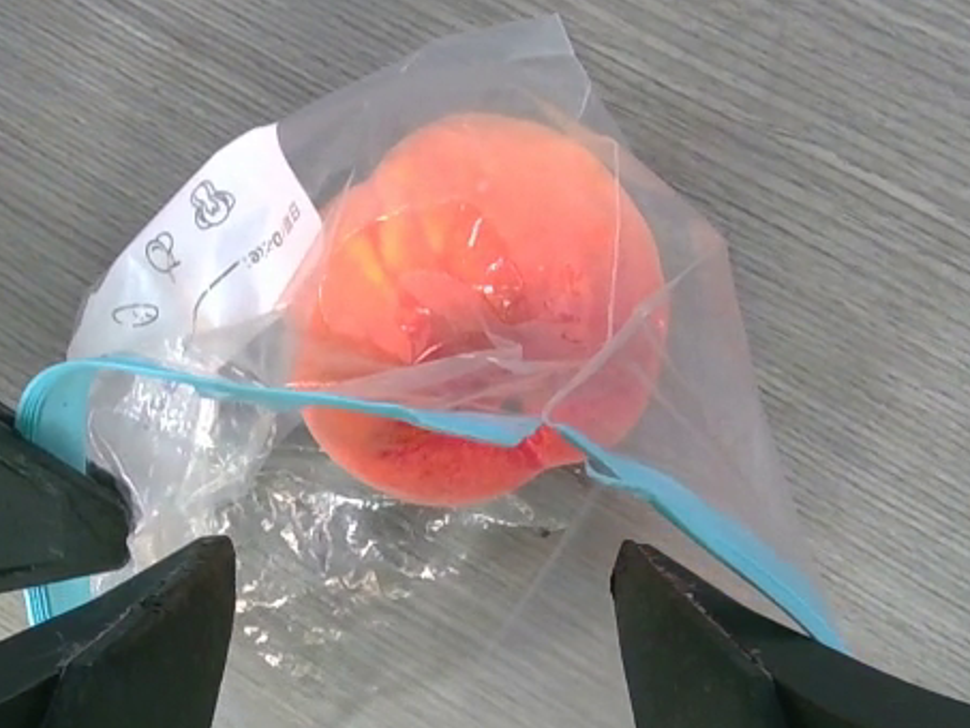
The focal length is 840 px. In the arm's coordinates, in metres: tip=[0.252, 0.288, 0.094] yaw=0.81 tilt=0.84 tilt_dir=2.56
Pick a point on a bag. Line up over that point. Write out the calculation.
Bag: pixel (420, 347)
Going straight down, the gripper lands at: (479, 512)
Gap right in the picture ~ -0.001 m
Gap up in the picture ~ 0.038 m
Picture right, in the arm's axes = (cos(yaw), sin(yaw)) = (cos(0.81), sin(0.81)) = (0.689, 0.724)
Picture up, in the arm's axes = (-sin(yaw), cos(yaw)) = (-0.724, 0.689)
Move = gap right * picture right + gap up * picture up = -0.001 * (0.689, 0.724) + 0.038 * (-0.724, 0.689) = (-0.028, 0.025) m
Goal = tip + move = (0.252, 0.288) + (-0.028, 0.025) = (0.224, 0.313) m
Length of the move = sqrt((-0.028)**2 + 0.025**2) = 0.038 m
Lined up to begin with (within 0.02 m)? 0.038 >= 0.02, so no
